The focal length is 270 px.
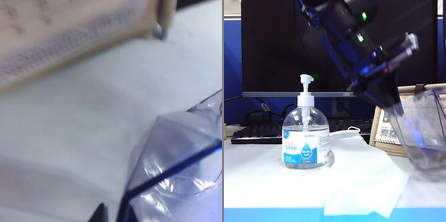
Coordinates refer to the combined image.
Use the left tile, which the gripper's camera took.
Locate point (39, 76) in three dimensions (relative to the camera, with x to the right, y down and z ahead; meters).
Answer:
(-0.046, -0.022, 0.183)

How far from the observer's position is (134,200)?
18.2cm

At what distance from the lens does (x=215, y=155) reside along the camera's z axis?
0.191m

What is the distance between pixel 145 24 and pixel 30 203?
0.138 metres

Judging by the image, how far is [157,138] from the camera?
193 mm

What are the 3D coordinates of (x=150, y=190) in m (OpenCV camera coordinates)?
(0.026, 0.053, 0.184)

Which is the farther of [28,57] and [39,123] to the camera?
[39,123]

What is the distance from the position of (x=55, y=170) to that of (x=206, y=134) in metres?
0.107

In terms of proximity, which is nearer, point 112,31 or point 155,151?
point 112,31

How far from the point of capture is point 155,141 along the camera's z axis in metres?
0.193

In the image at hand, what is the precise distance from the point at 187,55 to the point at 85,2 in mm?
100

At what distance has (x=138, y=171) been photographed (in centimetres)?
18.7

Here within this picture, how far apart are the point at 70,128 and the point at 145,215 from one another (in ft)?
0.248

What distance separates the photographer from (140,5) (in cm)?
16.0

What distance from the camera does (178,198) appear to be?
184 millimetres

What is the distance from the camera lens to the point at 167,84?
0.662 feet

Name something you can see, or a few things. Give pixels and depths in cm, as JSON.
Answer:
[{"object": "calendar", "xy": [34, 20], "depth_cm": 13.5}]

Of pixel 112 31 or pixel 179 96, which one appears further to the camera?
pixel 179 96
